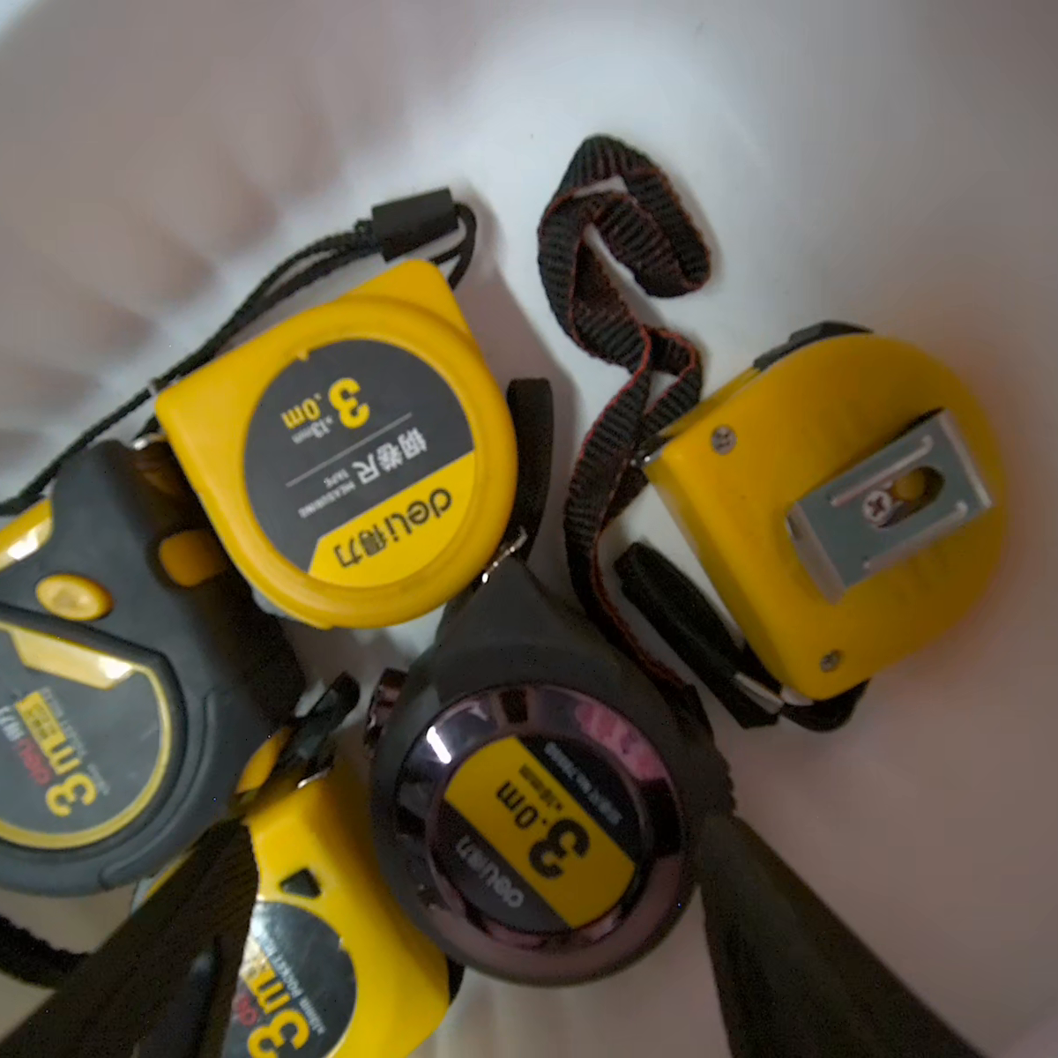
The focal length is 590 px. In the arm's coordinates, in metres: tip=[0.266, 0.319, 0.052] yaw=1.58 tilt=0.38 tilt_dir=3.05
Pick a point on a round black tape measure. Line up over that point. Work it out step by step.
Round black tape measure: at (540, 825)
Going straight down, the gripper lands at: (480, 828)
Error right in the image: about 0.011 m
Error up in the image: about 0.001 m
Image right, in the arm's axes = (cos(yaw), sin(yaw)) = (cos(1.58), sin(1.58)) = (-0.009, 1.000)
Image up, in the arm's axes = (-sin(yaw), cos(yaw)) = (-1.000, -0.009)
Move = error right * image right + error up * image up = 0.011 * (-0.009, 1.000) + 0.001 * (-1.000, -0.009) = (-0.001, 0.011) m
Target = tip + move = (0.266, 0.319) + (-0.001, 0.011) = (0.265, 0.330) m
Length of the move = sqrt((-0.001)^2 + 0.011^2) = 0.011 m
Already lined up (within 0.02 m)? 0.011 < 0.02, so yes
